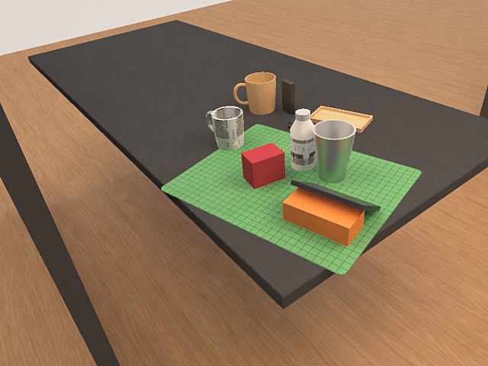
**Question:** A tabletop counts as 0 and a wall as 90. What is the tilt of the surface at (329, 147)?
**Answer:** 83 deg.

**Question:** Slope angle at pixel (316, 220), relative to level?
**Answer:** 89 deg.

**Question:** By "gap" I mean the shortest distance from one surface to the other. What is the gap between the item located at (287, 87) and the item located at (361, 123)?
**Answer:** 5 centimetres.

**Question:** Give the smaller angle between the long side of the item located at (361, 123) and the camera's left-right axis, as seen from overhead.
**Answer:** 35 deg.

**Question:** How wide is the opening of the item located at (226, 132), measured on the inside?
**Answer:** 6 centimetres.

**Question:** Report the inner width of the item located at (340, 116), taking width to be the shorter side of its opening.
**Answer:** 7 centimetres.

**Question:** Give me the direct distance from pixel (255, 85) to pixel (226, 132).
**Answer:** 20 centimetres.

